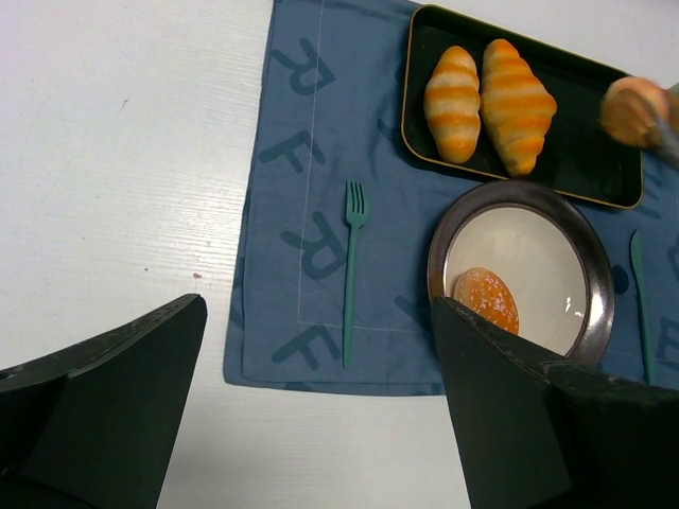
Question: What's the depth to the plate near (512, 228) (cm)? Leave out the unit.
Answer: 44.0

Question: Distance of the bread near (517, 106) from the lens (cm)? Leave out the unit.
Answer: 42.9

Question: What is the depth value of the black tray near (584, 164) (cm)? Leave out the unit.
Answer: 49.4

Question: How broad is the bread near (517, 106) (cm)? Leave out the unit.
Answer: 6.8

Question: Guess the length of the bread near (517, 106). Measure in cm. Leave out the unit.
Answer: 13.5

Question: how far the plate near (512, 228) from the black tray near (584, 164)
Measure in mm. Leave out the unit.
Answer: 147

